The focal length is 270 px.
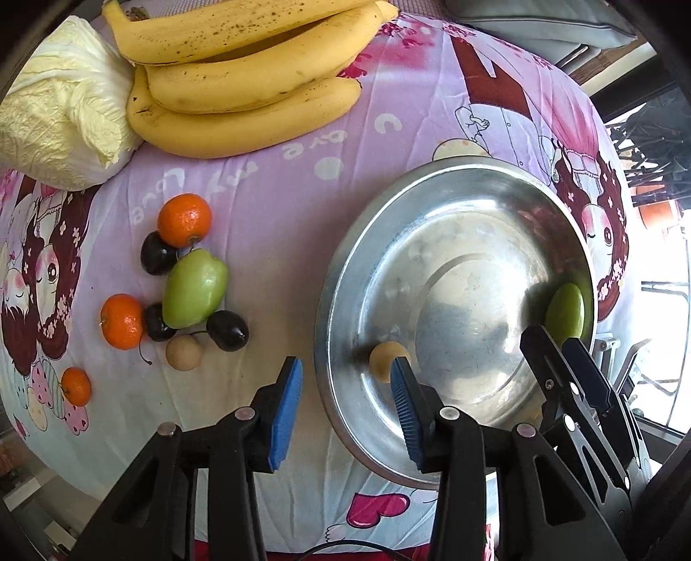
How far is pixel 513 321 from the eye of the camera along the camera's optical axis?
0.162 meters

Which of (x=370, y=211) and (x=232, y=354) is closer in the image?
(x=370, y=211)

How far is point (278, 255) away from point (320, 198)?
44mm

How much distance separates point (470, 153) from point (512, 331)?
13.4 cm

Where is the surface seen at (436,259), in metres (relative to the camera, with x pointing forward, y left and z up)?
(0.158, -0.057, 0.024)

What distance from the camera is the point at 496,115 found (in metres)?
0.158

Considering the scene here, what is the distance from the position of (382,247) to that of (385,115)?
103 millimetres

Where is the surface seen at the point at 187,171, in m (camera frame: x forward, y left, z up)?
(0.152, 0.113, 0.091)

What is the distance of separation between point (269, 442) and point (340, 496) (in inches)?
6.21

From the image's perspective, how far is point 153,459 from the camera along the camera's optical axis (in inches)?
1.95

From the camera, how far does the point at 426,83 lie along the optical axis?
0.157 meters

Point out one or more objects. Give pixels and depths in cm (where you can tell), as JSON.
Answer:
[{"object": "small tan round fruit", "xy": [385, 358]}, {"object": "pale cabbage", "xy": [59, 117]}, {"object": "green fruit", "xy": [564, 312]}, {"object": "steel bowl", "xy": [346, 275], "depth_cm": 13.6}]

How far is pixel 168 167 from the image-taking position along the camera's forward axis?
15.1cm

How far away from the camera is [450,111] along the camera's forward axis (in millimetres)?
159

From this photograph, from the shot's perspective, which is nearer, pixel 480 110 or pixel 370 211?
pixel 370 211

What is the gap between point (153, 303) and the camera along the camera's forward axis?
0.150 meters

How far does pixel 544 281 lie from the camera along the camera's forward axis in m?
0.158
